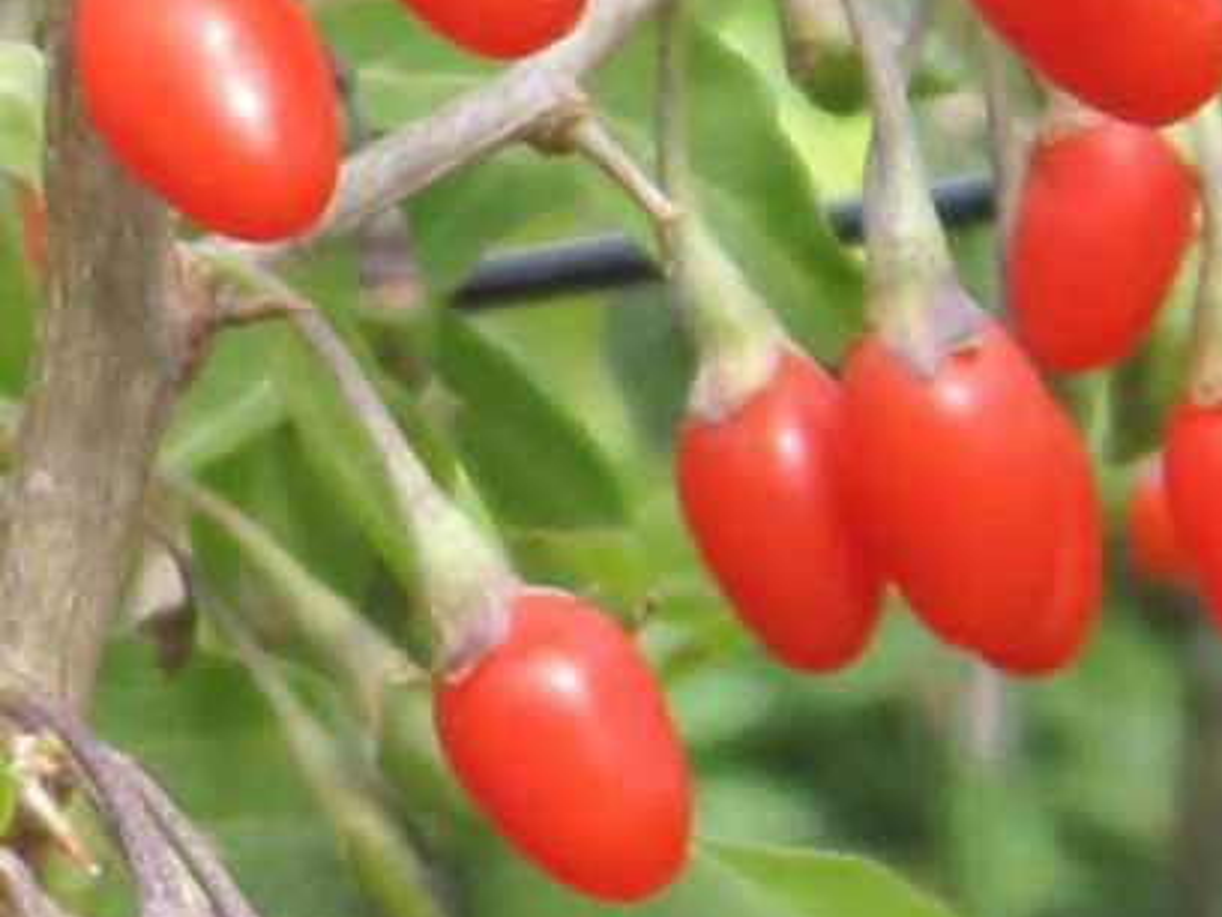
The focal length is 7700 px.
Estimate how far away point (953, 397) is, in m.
0.366
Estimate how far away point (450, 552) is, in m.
0.366
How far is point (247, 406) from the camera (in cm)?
42.9
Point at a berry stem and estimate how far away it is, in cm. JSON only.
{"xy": [894, 169], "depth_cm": 38.0}
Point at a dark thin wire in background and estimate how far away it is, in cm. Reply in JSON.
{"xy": [642, 268], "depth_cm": 46.9}
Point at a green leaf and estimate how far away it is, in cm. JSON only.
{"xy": [525, 439], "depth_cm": 43.6}
